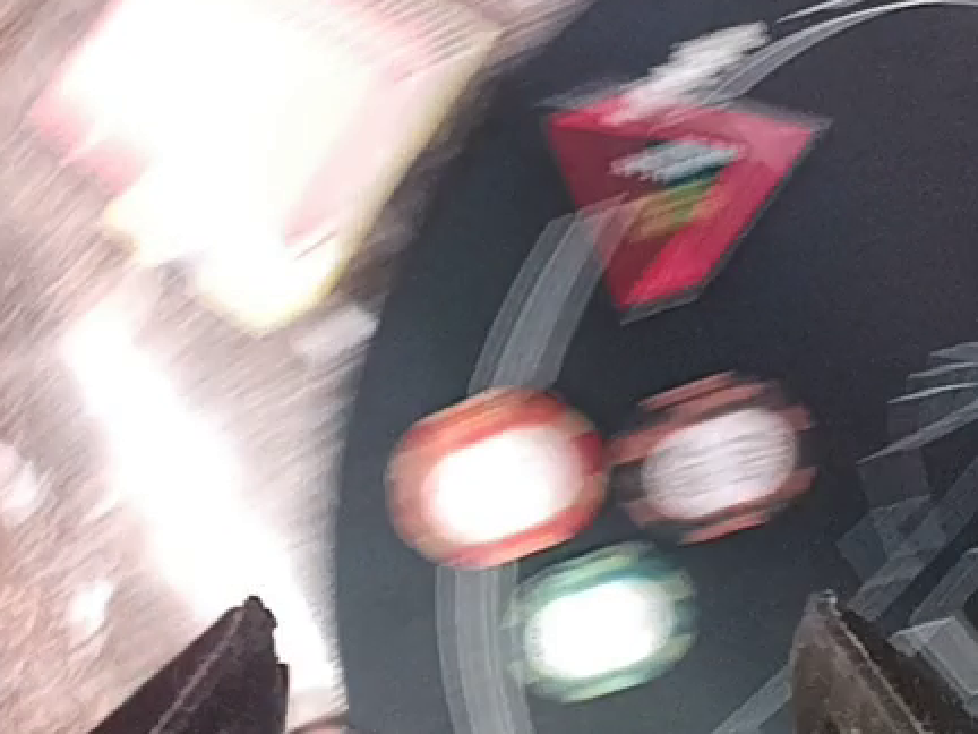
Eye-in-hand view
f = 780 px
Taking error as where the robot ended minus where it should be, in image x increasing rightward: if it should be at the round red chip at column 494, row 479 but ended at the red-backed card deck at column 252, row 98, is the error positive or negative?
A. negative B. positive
A.
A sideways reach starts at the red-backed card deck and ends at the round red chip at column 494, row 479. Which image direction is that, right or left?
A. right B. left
A.
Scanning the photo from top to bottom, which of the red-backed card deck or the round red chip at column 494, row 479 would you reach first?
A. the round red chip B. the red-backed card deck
B.
